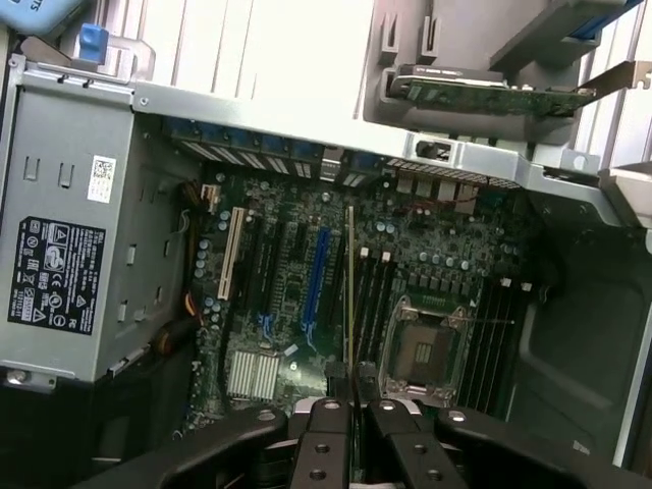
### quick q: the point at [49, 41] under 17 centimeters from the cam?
No.

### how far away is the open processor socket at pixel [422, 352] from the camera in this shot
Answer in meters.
~0.389 meters.

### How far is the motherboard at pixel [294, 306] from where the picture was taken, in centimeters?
~38.6 centimeters.

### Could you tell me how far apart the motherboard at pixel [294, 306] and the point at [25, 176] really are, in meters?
~0.234 meters.

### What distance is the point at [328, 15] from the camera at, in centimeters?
~38.6 centimeters.

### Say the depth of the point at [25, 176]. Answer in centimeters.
~23.0 centimeters.

